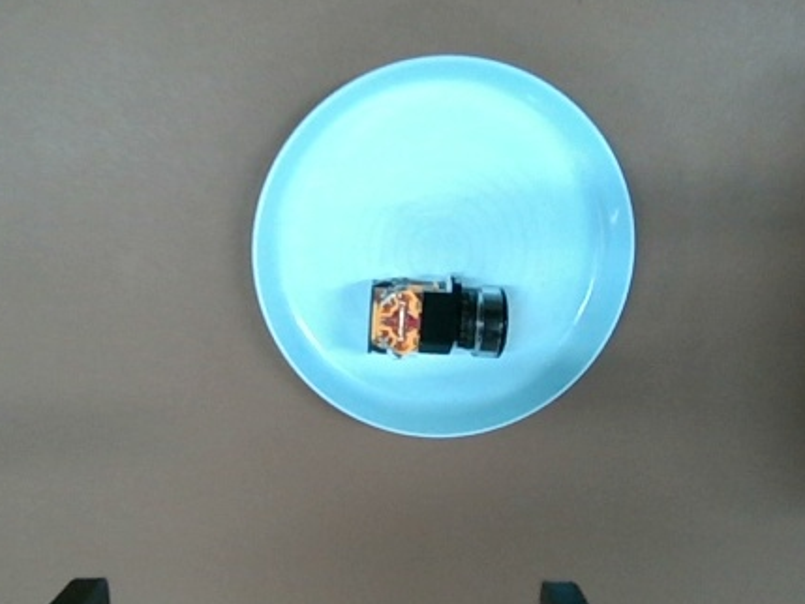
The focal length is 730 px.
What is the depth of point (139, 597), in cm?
42.0
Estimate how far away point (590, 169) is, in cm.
35.2
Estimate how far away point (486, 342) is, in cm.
35.2
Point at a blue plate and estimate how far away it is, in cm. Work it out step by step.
Location: (441, 164)
Opposite edges: (254, 246), (633, 246)
Size in pixels = 633 - 254 = 379 px
True size ≈ 18.6 cm
Distance from the camera = focal length · true size / size in pixels = 730 · 18.6 / 379 = 35.8 cm
